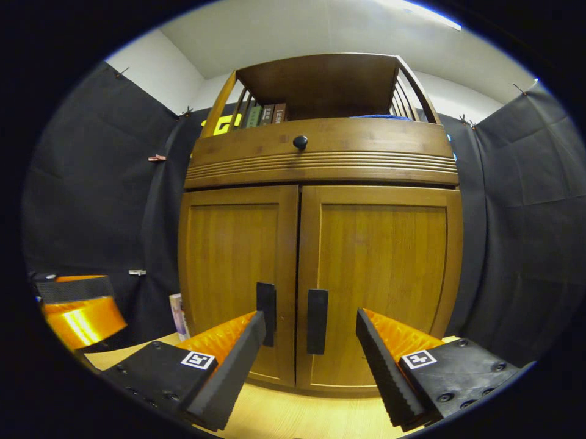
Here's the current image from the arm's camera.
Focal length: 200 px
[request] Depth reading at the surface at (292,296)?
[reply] ~30 cm.
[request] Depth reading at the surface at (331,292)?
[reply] ~29 cm.
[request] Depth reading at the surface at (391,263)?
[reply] ~26 cm.
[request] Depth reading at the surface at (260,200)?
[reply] ~34 cm.
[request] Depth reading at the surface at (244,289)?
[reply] ~33 cm.
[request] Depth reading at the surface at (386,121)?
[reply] ~30 cm.
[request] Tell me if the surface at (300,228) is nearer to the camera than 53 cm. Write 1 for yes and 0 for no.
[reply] 1
